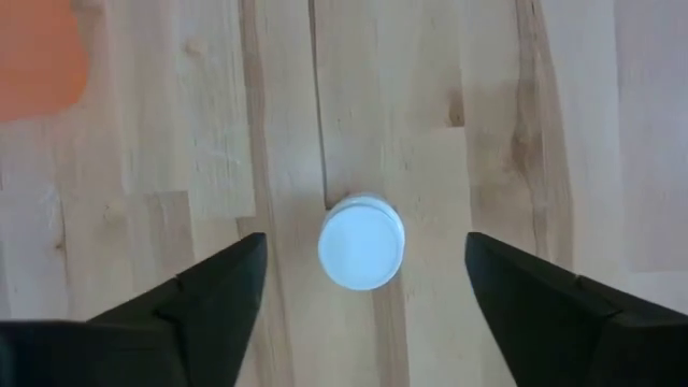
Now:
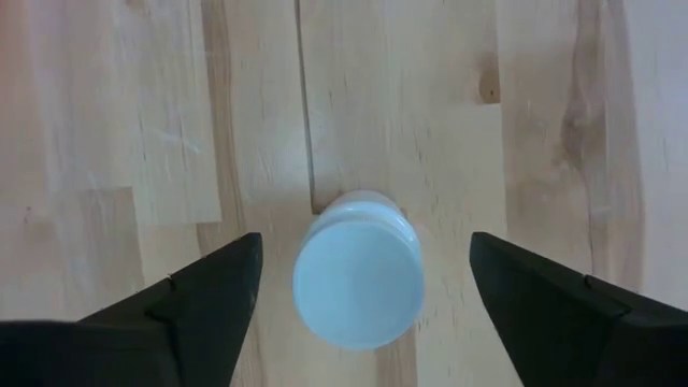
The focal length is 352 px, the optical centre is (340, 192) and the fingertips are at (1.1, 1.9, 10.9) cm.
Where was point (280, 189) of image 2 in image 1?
[300, 192]
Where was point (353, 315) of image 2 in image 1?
[360, 267]
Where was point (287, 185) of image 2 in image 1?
[306, 188]
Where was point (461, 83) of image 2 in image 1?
[436, 111]
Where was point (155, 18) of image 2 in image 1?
[207, 63]
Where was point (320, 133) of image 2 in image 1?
[331, 150]
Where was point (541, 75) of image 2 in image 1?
[494, 105]
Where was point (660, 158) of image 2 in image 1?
[583, 166]
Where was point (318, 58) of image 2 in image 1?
[330, 94]
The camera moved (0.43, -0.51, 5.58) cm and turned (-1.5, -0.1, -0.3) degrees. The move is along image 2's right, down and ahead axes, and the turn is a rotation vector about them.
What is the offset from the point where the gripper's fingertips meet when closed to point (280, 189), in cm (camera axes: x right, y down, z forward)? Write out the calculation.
Same point in image 1: (300, 192)
Lens distortion: small
With the camera's turn undone = (300, 192) rotated by (1.5, 0.1, 0.3) degrees = (301, 183)
Disparity in x = 301 - 280 = 21 px
Pixels from centre = 301 - 340 = -39 px
Depth = (focal length * move right - pixels from centre * move ahead) / disparity = (352 * 0.43 - (-39) * 5.58) / 21 = (151.36 - (-217.62)) / 21 = 368.98 / 21 = 17.6 cm
Right of the camera = (x - centre x) * depth / focal length = (280 - 340) * 17.6 / 352 = -3.0 cm
Down from the camera = (y - centre y) * depth / focal length = (189 - 192) * 17.6 / 352 = -0.2 cm
From the fingertips = (right, down, depth) - fingertips = (-3.0, -0.2, 17.6) - (1.1, 1.9, 10.9) = (-4.1, -2.1, 6.7) cm
Would the fingertips close on that exact spot? no
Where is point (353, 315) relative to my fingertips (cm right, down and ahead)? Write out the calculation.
Same point in image 1: (360, 267)
Lens distortion: small
With the camera's turn undone = (360, 267) rotated by (1.5, 0.1, 0.3) degrees = (360, 258)
Disparity in y = 258 - 315 = -57 px
Pixels from centre = 258 - 192 = 66 px
Depth = (focal length * move down - pixels from centre * move ahead) / disparity = (352 * (-0.51) - 66 * 5.58) / (-57) = (-179.52 - 368.28) / (-57) = -547.8 / (-57) = 9.6 cm
Right of the camera = (x - centre x) * depth / focal length = (353 - 340) * 9.6 / 352 = 0.4 cm
Down from the camera = (y - centre y) * depth / focal length = (315 - 192) * 9.6 / 352 = 3.4 cm
From the fingertips = (right, down, depth) - fingertips = (0.4, 3.4, 9.6) - (1.1, 1.9, 10.9) = (-0.7, 1.5, -1.3) cm
Would the fingertips close on that exact spot? yes
